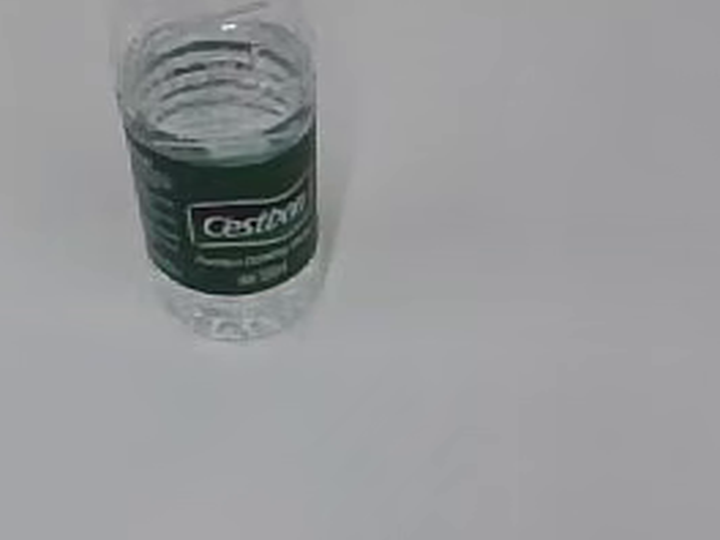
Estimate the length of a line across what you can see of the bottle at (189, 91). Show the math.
Actual size ~ 5.9 cm
Edge pixels: (115, 95), (317, 86)
Apparent size = sqrt((317 - 115)**2 + (95 - 86)**2) = 202 px
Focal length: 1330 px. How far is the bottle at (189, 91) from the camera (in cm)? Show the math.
Depth = focal length * actual size / apparent size = 1330 * 5.9 / 202 = 38.8 cm
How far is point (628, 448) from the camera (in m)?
0.417
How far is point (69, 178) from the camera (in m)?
0.504
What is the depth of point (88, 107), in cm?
52.9
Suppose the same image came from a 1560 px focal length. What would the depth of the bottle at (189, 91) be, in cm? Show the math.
Depth = focal length * actual size / apparent size = 1560 * 5.9 / 202 = 45.6 cm
